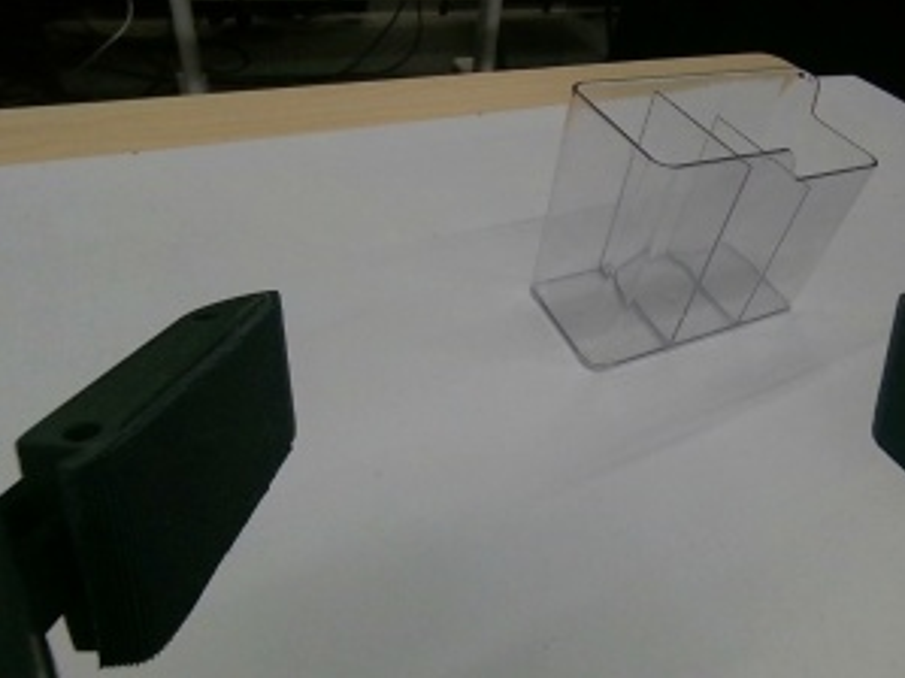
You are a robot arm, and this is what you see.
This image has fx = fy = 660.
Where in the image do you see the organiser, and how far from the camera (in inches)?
[694, 225], 9.4 inches
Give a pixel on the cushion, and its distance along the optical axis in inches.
I don't see a cushion.
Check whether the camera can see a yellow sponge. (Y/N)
N
